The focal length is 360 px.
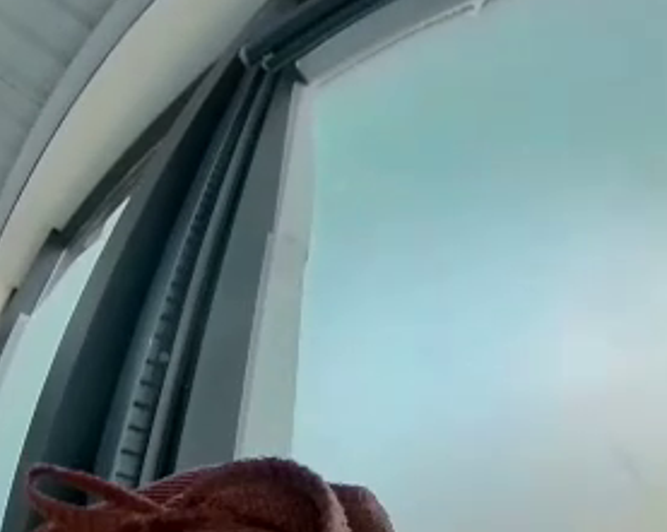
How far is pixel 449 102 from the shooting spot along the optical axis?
346mm

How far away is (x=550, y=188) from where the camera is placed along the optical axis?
0.729 ft

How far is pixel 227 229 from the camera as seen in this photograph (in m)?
0.316

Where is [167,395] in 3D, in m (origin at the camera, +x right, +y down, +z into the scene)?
(-0.104, 0.078, 0.203)

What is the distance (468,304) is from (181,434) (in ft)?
0.616

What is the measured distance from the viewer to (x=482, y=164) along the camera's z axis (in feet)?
0.881

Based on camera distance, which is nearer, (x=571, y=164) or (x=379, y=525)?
(x=379, y=525)

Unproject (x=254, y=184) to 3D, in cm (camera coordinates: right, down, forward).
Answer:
(-7.8, -8.4, 37.2)

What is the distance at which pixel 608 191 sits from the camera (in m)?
0.198

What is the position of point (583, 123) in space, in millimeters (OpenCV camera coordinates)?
(175, -108, 240)

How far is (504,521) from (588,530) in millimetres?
35

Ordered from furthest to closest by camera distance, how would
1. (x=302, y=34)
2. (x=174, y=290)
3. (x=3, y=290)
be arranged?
(x=3, y=290), (x=302, y=34), (x=174, y=290)

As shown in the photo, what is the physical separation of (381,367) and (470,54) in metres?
0.362

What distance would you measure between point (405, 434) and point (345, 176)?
0.256 metres

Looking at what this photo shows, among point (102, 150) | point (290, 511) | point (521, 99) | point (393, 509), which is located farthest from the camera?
point (102, 150)

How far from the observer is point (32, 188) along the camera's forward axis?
154.4 cm

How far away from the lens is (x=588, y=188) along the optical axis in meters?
0.206

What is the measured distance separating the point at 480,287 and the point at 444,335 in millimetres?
35

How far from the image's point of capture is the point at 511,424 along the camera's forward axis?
0.149m

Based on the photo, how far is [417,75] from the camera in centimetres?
41.6

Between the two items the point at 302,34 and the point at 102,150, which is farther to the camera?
the point at 102,150

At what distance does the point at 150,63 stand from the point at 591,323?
150.3 cm

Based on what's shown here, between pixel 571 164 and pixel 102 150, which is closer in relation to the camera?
pixel 571 164
